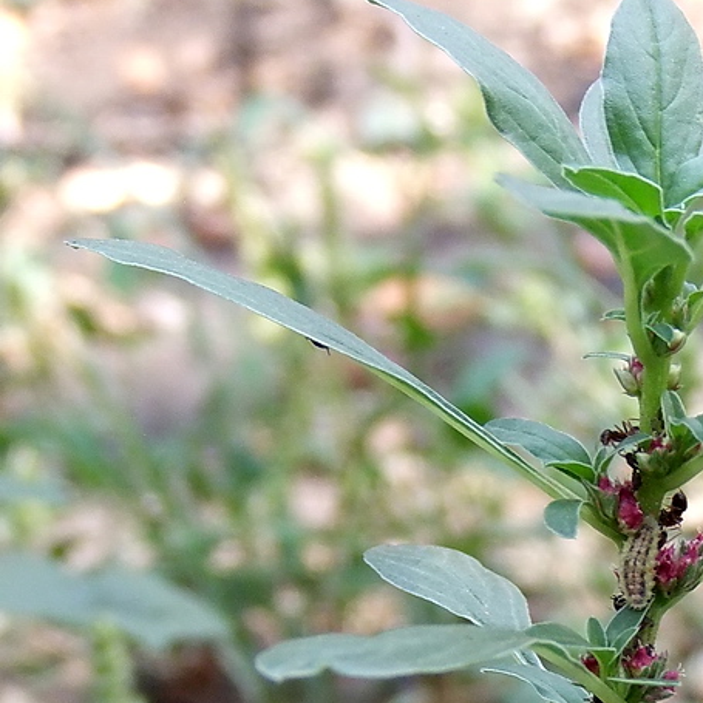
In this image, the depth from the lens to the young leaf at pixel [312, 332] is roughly 9 inches.
